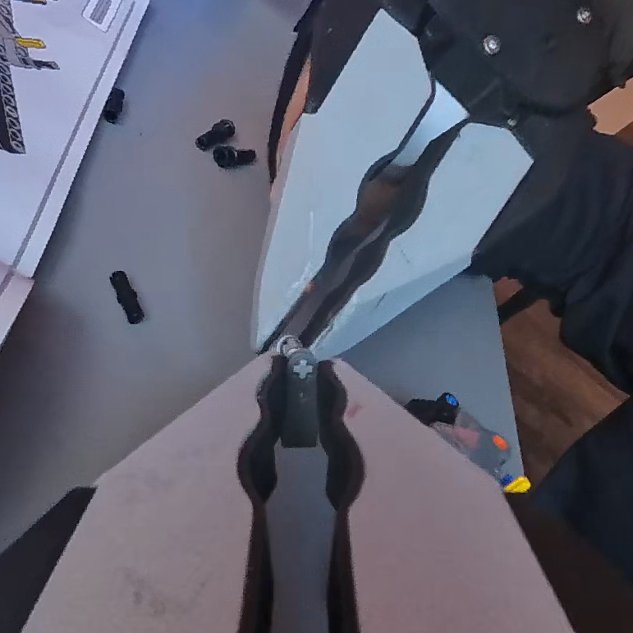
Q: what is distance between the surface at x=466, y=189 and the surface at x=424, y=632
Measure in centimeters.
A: 15.3cm
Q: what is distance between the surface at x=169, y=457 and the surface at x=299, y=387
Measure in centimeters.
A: 4.4cm
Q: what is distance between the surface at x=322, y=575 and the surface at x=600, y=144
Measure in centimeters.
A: 32.8cm
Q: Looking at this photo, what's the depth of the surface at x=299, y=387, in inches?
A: 5.4in
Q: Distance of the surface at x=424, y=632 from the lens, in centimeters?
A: 6.9cm
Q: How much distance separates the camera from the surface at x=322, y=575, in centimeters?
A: 18.8cm
